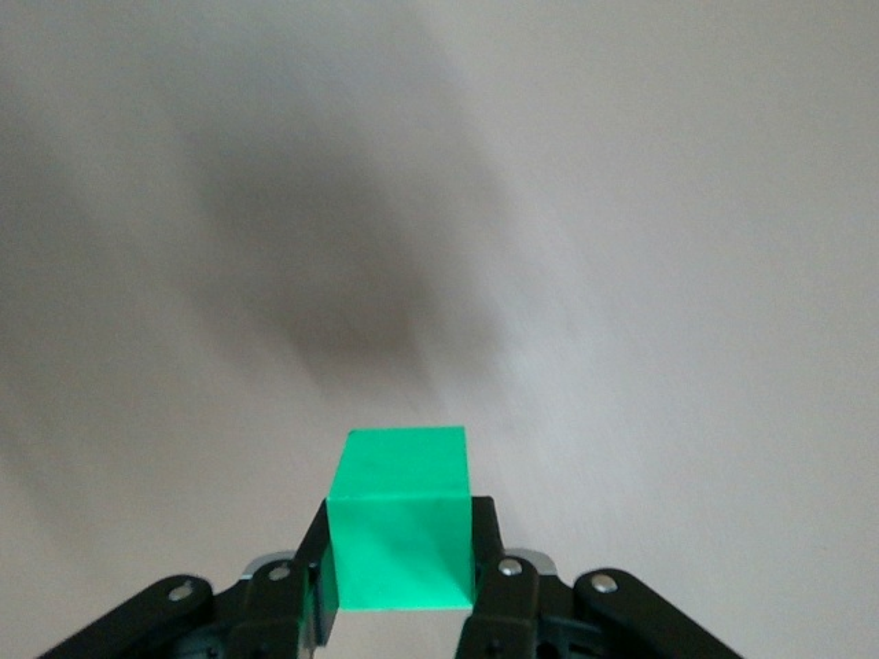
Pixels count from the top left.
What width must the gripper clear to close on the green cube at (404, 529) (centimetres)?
~3.4 centimetres.

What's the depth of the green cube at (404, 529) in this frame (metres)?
~0.125 metres.

